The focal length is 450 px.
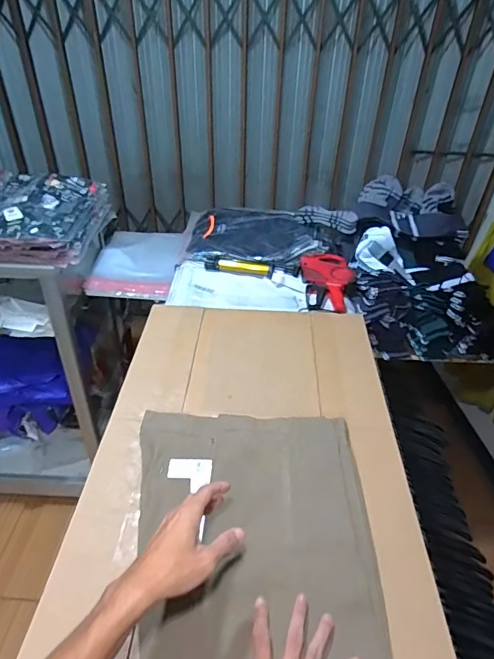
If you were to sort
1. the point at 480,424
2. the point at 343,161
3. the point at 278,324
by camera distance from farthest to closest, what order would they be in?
the point at 343,161 → the point at 480,424 → the point at 278,324

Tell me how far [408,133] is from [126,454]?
192.1cm

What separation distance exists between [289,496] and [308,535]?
58mm

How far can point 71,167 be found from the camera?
2302mm

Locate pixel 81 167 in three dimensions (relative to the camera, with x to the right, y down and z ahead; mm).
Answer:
(-840, -821, 2279)

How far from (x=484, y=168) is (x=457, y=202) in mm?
184

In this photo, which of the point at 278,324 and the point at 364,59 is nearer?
the point at 278,324

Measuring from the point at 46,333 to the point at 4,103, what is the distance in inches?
60.73

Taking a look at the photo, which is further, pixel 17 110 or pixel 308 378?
pixel 17 110

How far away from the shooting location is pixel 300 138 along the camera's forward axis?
6.898 ft

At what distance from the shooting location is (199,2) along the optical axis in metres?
1.807

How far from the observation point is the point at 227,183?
7.243 ft

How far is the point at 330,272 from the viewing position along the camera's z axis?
115.4 centimetres

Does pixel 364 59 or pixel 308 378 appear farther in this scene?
pixel 364 59

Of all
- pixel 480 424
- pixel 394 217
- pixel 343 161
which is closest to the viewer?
pixel 394 217

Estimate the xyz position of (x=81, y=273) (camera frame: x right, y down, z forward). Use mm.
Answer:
(-497, -168, 1354)

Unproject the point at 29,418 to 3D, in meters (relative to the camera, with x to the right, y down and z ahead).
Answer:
(-0.717, 0.295, 1.484)

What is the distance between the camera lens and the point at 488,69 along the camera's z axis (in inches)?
72.71

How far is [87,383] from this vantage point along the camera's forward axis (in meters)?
1.625

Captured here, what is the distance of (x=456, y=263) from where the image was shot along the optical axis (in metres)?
1.266

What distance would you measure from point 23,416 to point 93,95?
1488 mm

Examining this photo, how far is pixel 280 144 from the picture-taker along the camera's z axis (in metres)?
2.112

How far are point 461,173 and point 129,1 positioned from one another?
64.05 inches
